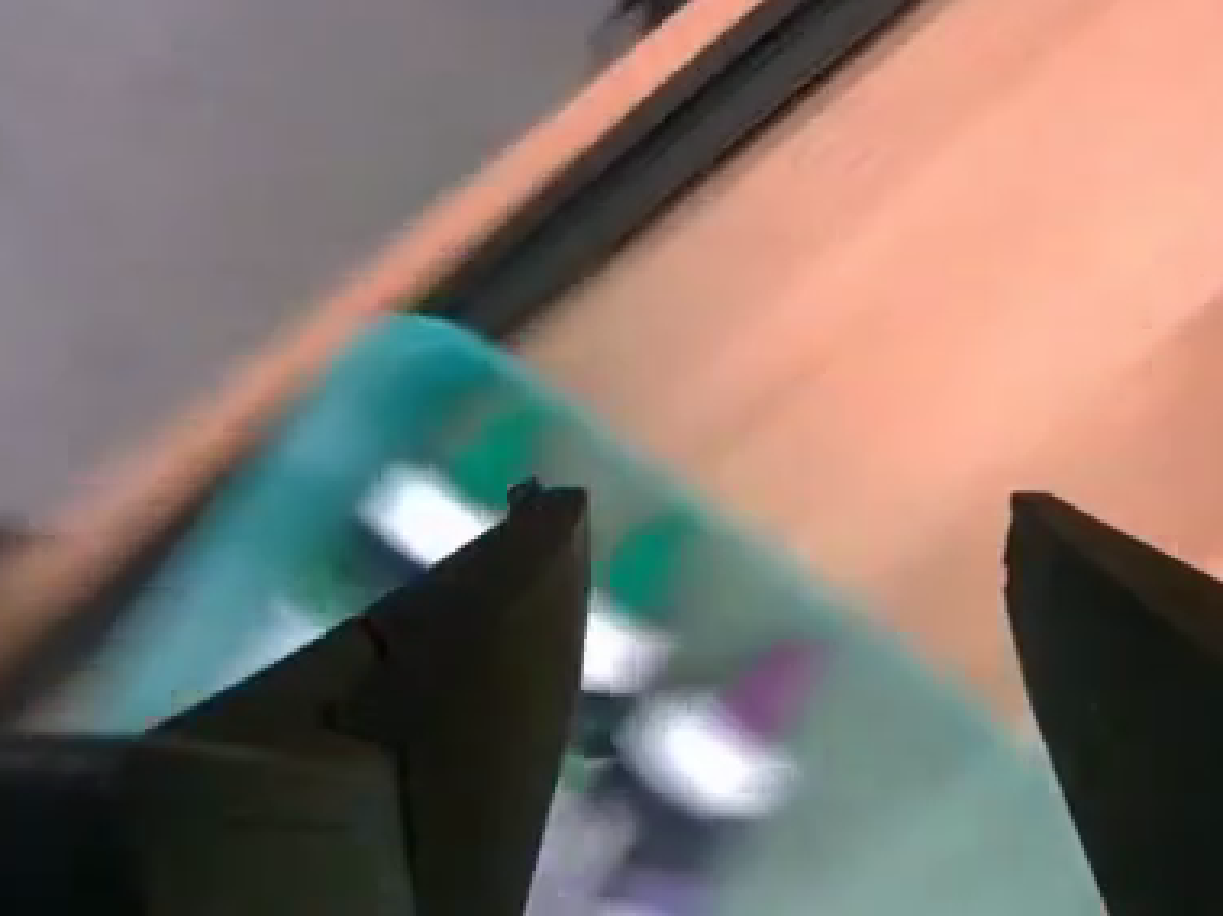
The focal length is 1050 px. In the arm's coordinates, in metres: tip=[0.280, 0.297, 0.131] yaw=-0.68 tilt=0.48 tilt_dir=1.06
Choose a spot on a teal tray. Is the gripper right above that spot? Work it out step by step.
Teal tray: at (921, 830)
Where the gripper would land: (795, 505)
Gap right in the image ≈ 0.028 m
Gap up in the image ≈ -0.074 m
Image right, in the arm's axes = (cos(yaw), sin(yaw)) = (cos(-0.68), sin(-0.68)) = (0.778, -0.629)
Image up, in the arm's axes = (-sin(yaw), cos(yaw)) = (0.629, 0.778)
Move = gap right * image right + gap up * image up = 0.028 * (0.778, -0.629) + (-0.074) * (0.629, 0.778) = (-0.025, -0.075) m
Goal = tip + move = (0.280, 0.297) + (-0.025, -0.075) = (0.255, 0.222) m
Length of the move = sqrt((-0.025)^2 + (-0.075)^2) = 0.079 m
Lined up (within 0.02 m)? 0.079 >= 0.02, so no
